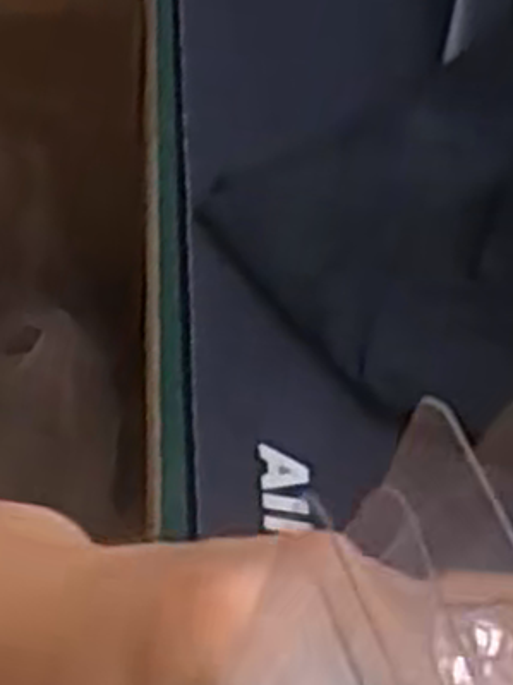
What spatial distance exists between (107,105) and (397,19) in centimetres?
38.7

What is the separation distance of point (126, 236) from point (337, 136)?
1.571ft

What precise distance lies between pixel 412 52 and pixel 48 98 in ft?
1.388

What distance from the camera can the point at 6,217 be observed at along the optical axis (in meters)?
0.900

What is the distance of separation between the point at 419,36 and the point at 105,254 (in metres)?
0.487

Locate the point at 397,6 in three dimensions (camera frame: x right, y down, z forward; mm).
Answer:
(52, -124, 472)

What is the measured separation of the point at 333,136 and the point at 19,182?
48.6cm

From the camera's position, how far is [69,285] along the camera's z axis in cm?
92.7

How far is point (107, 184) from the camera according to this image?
2.855ft

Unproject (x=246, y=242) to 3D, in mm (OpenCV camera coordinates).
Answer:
(-3, -32, 404)

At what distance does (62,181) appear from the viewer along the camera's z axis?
875 mm

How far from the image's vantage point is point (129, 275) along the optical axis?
0.917 m

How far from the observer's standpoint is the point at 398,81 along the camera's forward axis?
444mm

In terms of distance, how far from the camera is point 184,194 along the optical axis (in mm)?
410

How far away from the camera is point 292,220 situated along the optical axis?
0.409 m

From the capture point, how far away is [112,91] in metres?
0.812

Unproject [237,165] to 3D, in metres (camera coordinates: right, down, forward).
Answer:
(-0.006, -0.058, 0.419)
